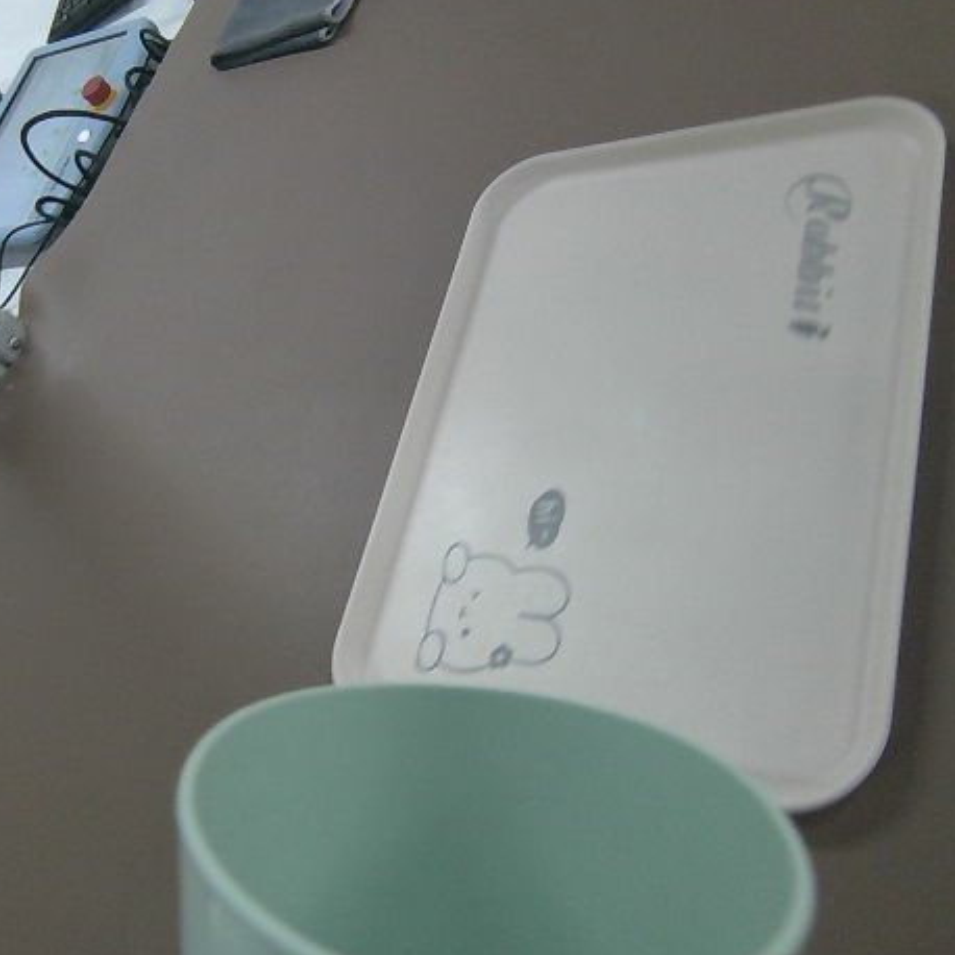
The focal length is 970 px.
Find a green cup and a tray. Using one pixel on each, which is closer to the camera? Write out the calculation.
Green cup: at (401, 837), depth ≈ 16.4 cm
Tray: at (647, 501), depth ≈ 40.1 cm
Comparison: 16.4 < 40.1
Answer: green cup
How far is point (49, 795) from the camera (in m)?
0.491
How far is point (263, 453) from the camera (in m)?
0.532
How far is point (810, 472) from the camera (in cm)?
37.3
